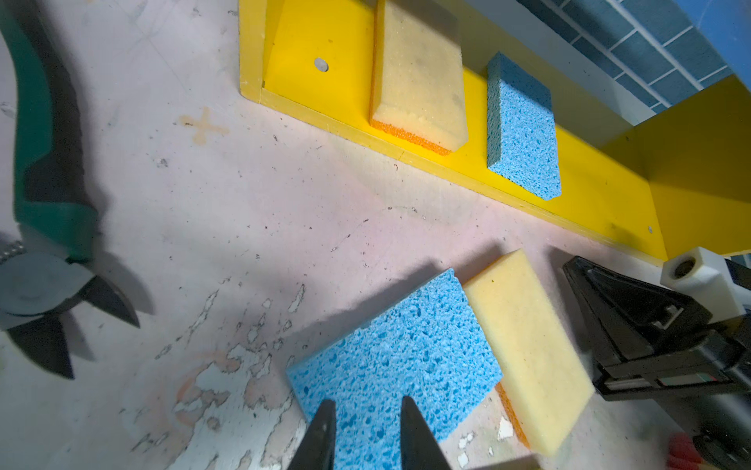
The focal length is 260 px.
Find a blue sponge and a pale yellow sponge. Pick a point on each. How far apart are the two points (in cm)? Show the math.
Blue sponge: pixel (522, 145), depth ~ 22.9 cm
Pale yellow sponge: pixel (548, 389), depth ~ 18.4 cm
Offset across the image ~ 17.6 cm
Depth offset = 22.9 - 18.4 = 4.5 cm
Distance = sqrt(offset across the image**2 + depth offset**2) = sqrt(17.6**2 + 4.5**2) = 18.2 cm
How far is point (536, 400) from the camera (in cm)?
17.7
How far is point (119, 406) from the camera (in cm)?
11.0
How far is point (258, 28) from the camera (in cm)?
12.5
